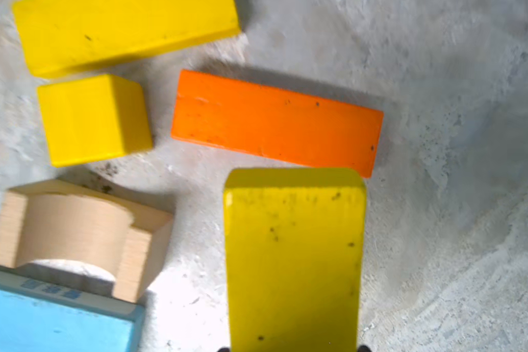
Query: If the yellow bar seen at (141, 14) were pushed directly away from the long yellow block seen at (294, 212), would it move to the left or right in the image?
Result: left
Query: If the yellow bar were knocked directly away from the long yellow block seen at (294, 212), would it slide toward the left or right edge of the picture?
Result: left
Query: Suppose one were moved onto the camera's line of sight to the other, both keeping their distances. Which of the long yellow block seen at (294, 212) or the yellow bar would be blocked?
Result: the yellow bar
